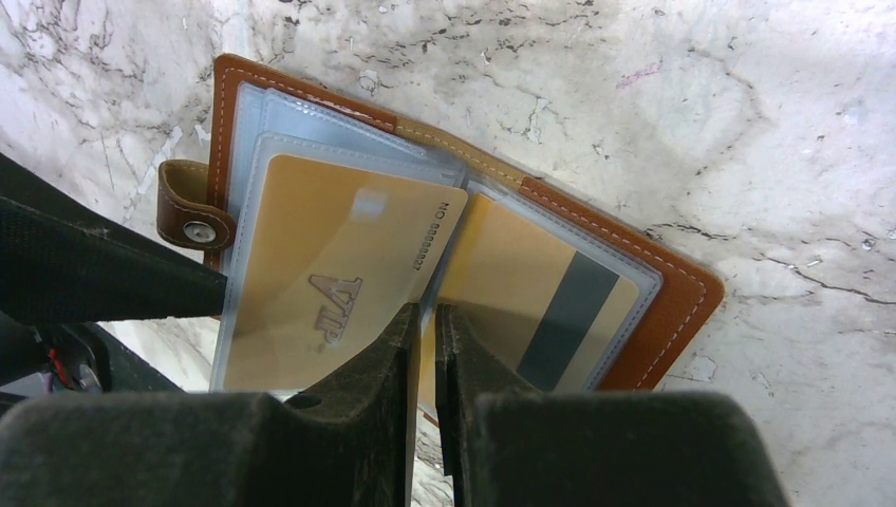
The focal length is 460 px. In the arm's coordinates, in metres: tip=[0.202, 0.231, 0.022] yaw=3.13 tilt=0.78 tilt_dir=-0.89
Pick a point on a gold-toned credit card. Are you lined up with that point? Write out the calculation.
Gold-toned credit card: at (353, 224)
Where the gripper would land if lowered vertically: (449, 301)
Gap right in the picture ~ -0.009 m
Gap up in the picture ~ 0.033 m
Picture right, in the arm's axes = (cos(yaw), sin(yaw)) = (cos(3.13), sin(3.13)) = (-1.000, 0.012)
Picture up, in the arm's axes = (-sin(yaw), cos(yaw)) = (-0.012, -1.000)
Move = gap right * picture right + gap up * picture up = -0.009 * (-1.000, 0.012) + 0.033 * (-0.012, -1.000) = (0.009, -0.033) m
Target = tip + move = (0.202, 0.231) + (0.009, -0.033) = (0.211, 0.198) m
Length of the move = sqrt(0.009**2 + (-0.033)**2) = 0.034 m
Lined up (within 0.02 m)? 0.034 >= 0.02, so no
